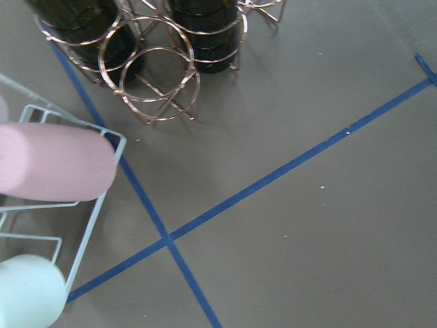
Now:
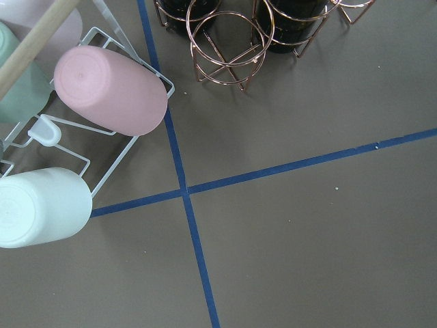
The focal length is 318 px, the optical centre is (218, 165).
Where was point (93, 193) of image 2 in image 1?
[73, 270]
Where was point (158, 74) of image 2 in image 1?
[103, 131]
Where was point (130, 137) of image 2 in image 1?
[94, 201]
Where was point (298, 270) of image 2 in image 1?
[309, 284]
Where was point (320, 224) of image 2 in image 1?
[315, 228]
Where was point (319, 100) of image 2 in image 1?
[273, 105]
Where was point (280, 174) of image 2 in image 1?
[259, 190]
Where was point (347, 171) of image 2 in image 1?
[324, 165]
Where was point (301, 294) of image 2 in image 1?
[320, 308]
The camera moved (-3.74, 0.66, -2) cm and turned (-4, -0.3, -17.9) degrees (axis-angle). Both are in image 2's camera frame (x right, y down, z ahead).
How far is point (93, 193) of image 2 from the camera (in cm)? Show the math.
Same point in image 1: (73, 270)
Lens distortion: small
Corrected for the turn = (73, 270) rotated by (4, 0.3, 17.9) degrees = (56, 198)
Shift in x = 56 - 93 = -37 px
Pixels from centre = 56 - 218 = -162 px
Depth = (focal length * move right - pixels from centre * move ahead) / shift = (318 * (-3.74) - (-162) * (-2)) / (-37) = (-1189.32 - 324) / (-37) = -1513.32 / (-37) = 40.9 cm
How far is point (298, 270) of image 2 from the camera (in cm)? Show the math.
Same point in image 1: (309, 284)
Lens distortion: small
Corrected for the turn = (309, 284) rotated by (4, 0.3, 17.9) degrees = (272, 281)
Shift in x = 272 - 298 = -26 px
Pixels from centre = 272 - 218 = 54 px
Depth = (focal length * move right - pixels from centre * move ahead) / shift = (318 * (-3.74) - 54 * (-2)) / (-26) = (-1189.32 - (-108)) / (-26) = -1081.32 / (-26) = 41.6 cm
